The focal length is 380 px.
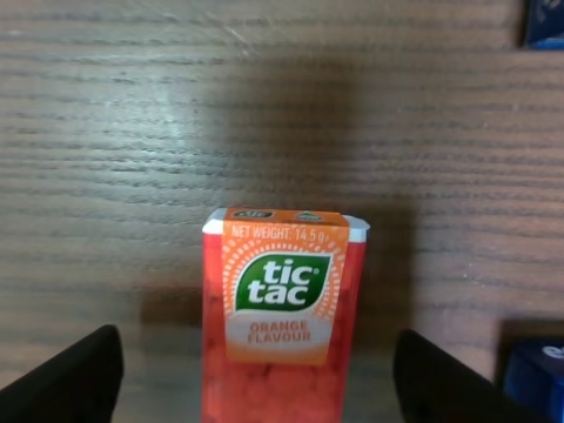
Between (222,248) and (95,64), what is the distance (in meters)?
0.06

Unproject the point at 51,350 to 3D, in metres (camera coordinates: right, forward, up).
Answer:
(-0.068, 0.106, -0.041)

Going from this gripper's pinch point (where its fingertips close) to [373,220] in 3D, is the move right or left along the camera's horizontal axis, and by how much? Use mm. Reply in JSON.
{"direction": "right", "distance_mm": 33}

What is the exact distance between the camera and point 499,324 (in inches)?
4.63

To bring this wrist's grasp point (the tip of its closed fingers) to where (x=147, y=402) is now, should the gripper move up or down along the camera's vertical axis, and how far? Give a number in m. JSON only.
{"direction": "down", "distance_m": 0.022}

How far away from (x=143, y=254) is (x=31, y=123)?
4.4 cm

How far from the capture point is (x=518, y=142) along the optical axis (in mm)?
108

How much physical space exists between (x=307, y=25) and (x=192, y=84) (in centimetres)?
3.2

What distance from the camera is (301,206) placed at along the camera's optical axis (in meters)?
0.10

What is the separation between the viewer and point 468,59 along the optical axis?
0.10 metres

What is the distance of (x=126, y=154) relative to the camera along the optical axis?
9.7 cm

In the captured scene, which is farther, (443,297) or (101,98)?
(443,297)

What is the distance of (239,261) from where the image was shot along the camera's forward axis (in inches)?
3.35

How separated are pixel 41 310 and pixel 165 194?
5.0 cm

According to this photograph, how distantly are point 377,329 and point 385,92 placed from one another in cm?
6.7

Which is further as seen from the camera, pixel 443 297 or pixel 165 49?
pixel 443 297

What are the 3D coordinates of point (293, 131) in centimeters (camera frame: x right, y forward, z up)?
(0.3, 10.1, 2.1)

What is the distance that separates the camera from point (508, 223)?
0.366ft

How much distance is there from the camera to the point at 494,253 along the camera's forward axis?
0.11 meters

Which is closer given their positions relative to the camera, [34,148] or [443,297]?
[34,148]

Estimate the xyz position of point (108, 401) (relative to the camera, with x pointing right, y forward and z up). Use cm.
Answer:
(-4.4, 9.3, -4.8)

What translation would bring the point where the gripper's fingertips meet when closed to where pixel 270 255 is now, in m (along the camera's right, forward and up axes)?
(0.005, -0.011, 0.026)

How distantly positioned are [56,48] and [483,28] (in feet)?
0.35

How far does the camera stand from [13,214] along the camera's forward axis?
96 millimetres

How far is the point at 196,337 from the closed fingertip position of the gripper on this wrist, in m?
0.02
